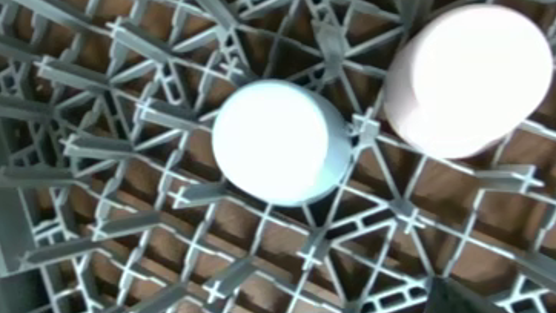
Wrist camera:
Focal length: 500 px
What's the range from the camera to the point at 5,200? Roughly is fine. Answer in a sentence. That's 0.35 m.
Less than 0.3 m from the camera: is that where the point at 526,92 is? Answer yes or no. Yes.
What's the z-distance of the point at 377,100 from the camera? Roughly is fine. Tell me briefly. Roughly 0.32 m from the viewpoint.
Which is the more faraway one, the point at 542,57 or the point at 283,232? Tell me briefly. Looks like the point at 283,232.
How far off is the point at 438,5 from the point at 5,200? Roughly is fine. Tell me briefly. Somewhere around 0.33 m.
Could you estimate how far the point at 438,5 is from the camera? Roughly is fine. Answer in a sentence. I'd say 0.33 m.
